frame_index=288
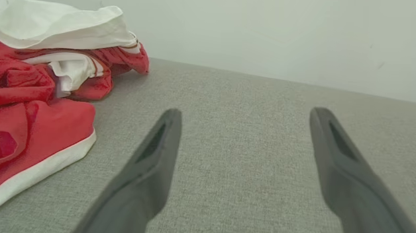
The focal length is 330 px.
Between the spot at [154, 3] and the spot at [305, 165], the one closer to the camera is the spot at [305, 165].
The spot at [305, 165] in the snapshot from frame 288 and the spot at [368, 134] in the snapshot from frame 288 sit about 11.2 cm from each other.
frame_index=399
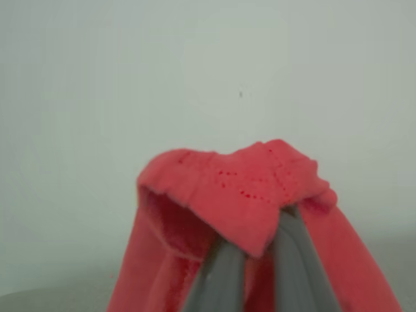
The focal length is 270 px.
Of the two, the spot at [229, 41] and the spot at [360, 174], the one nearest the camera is the spot at [229, 41].
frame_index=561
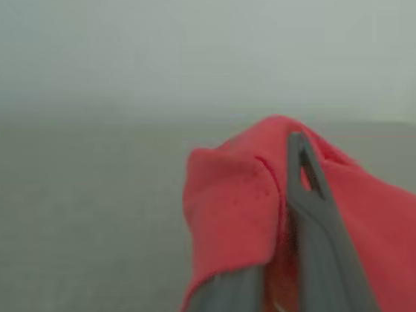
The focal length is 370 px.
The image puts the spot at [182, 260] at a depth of 26.1 cm.
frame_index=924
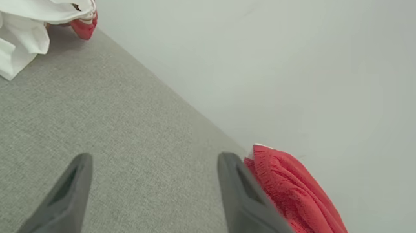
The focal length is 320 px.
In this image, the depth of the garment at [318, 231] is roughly 28.0 cm.
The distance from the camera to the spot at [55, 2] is 22.2 cm.
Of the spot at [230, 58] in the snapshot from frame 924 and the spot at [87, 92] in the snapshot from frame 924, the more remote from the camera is the spot at [230, 58] in the snapshot from frame 924.
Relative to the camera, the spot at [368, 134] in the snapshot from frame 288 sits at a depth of 36.0 cm.
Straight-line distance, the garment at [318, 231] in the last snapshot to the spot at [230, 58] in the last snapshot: 37.1 cm.
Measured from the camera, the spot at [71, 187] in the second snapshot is 52.8 cm away.
